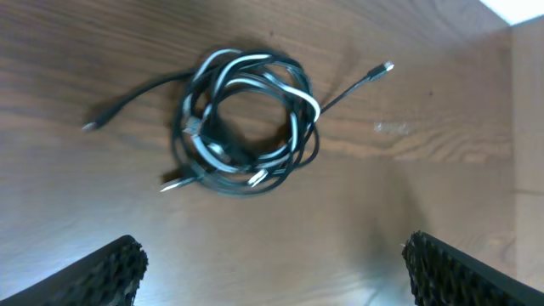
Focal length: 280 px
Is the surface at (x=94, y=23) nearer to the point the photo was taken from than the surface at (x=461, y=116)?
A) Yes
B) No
A
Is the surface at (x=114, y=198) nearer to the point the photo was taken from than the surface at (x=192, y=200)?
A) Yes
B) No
A
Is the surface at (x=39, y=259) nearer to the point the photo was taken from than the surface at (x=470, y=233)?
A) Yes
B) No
A
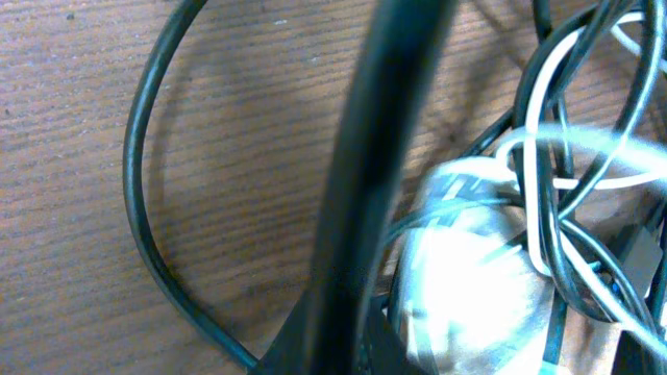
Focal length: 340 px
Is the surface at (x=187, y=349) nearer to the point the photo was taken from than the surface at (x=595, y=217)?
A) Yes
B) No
A
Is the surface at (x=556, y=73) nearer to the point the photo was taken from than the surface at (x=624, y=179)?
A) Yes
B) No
A
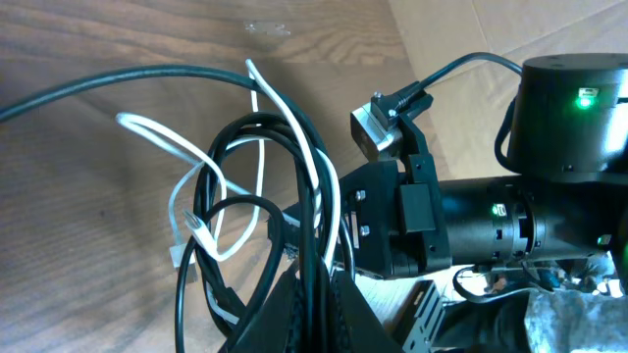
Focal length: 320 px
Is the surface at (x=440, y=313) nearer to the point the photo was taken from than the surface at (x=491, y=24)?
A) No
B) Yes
B
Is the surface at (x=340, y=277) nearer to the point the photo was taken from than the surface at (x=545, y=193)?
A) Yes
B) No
A
